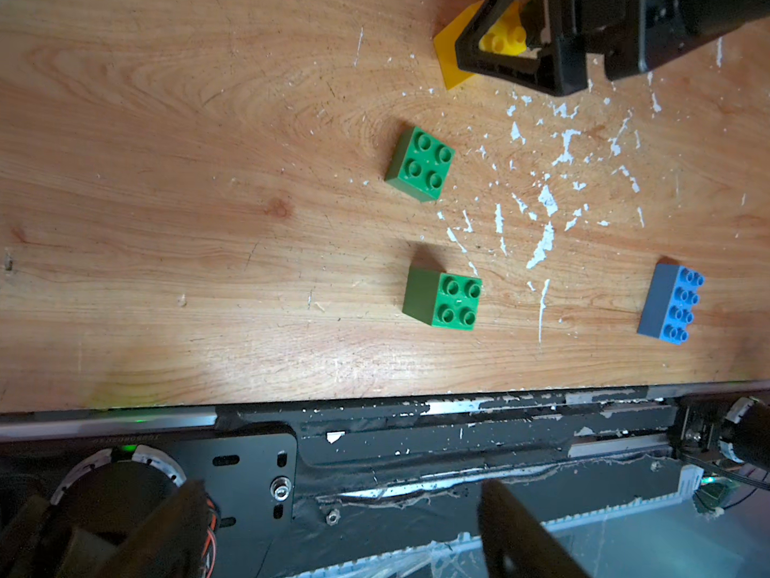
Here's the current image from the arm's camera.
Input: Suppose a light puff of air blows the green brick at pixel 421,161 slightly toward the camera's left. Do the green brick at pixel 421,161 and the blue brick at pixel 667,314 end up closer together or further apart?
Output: further apart
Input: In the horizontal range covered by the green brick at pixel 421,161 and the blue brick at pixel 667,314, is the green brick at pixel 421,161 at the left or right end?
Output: left
